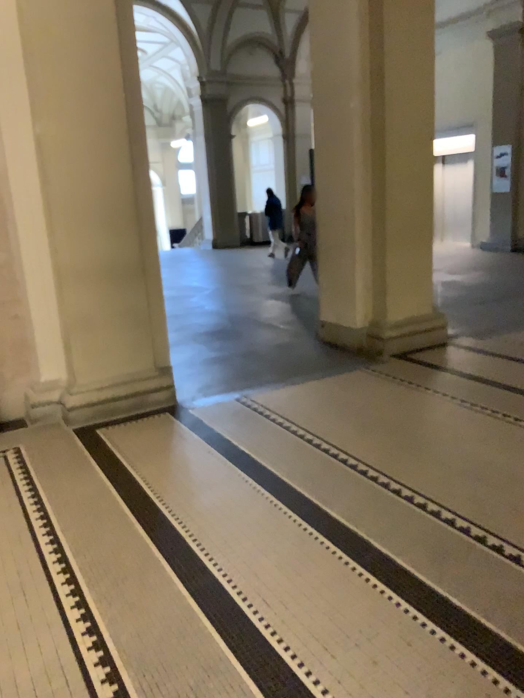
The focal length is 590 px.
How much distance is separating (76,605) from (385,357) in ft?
11.0

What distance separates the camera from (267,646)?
1.83 metres

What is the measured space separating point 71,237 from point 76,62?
40.4 inches

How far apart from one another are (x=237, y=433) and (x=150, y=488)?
2.58 feet

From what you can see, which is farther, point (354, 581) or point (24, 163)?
point (24, 163)

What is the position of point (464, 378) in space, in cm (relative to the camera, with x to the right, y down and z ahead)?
(145, 23, 423)

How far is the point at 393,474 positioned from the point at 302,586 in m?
0.95

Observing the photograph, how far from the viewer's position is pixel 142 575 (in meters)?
2.22

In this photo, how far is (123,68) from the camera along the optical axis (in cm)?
370

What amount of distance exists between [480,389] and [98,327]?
260cm

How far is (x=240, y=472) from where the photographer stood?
3.02 m

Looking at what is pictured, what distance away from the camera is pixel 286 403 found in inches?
157

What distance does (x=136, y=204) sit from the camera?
399 centimetres

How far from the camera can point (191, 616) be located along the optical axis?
1.98 meters

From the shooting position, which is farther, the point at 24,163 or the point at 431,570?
the point at 24,163

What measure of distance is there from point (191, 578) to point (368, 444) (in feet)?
4.59

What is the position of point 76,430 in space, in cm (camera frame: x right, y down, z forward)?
(-118, 53, 373)

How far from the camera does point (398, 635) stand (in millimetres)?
1843

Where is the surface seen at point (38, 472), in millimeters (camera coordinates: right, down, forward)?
(-1209, 671, 3156)

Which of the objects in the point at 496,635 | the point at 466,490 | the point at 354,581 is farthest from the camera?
the point at 466,490

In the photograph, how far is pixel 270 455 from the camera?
3201 mm

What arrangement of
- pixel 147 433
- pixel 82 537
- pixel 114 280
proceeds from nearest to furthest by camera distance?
1. pixel 82 537
2. pixel 147 433
3. pixel 114 280
